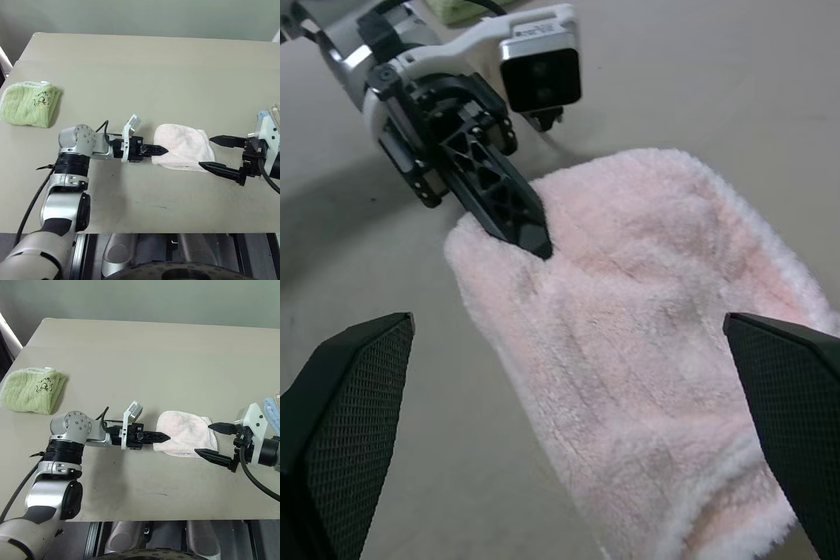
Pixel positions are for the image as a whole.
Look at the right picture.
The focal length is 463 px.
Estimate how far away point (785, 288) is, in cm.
19.5
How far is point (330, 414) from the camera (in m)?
0.06
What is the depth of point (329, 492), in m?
0.06
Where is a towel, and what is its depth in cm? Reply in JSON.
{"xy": [644, 350], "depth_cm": 17.9}
